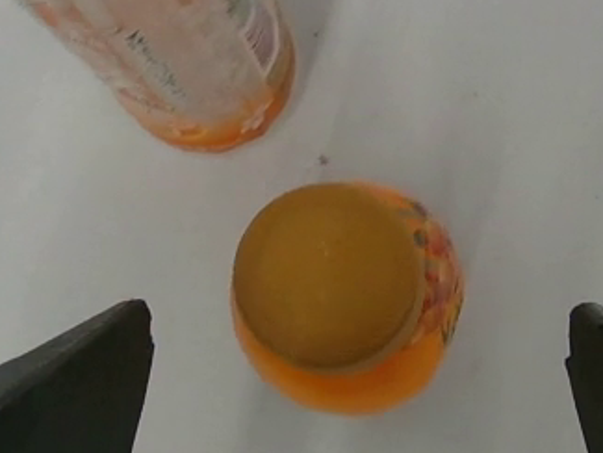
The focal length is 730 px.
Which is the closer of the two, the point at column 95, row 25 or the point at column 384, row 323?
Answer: the point at column 384, row 323
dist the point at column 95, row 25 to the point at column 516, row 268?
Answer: 16.3 cm
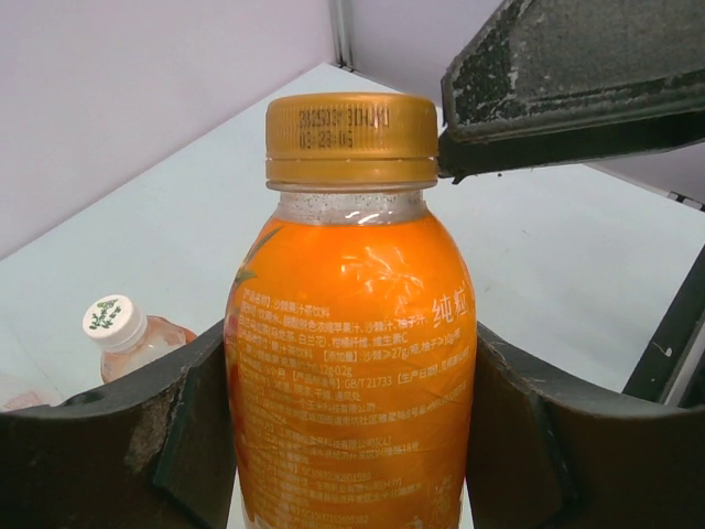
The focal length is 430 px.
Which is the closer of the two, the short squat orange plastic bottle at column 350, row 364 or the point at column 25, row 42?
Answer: the short squat orange plastic bottle at column 350, row 364
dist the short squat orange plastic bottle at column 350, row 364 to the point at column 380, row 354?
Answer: 0.6 cm
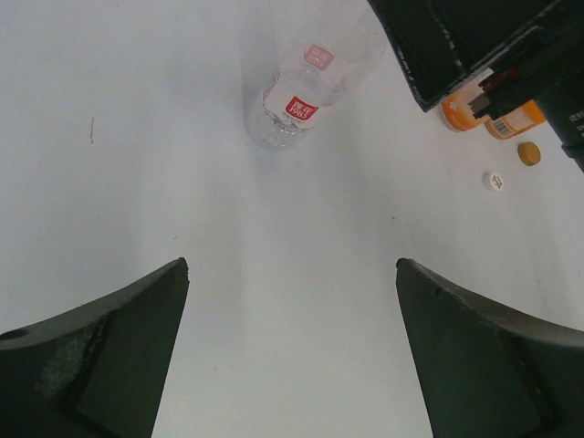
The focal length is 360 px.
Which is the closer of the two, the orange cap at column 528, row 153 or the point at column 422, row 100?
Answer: the point at column 422, row 100
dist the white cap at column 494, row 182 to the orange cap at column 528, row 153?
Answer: 11.2 cm
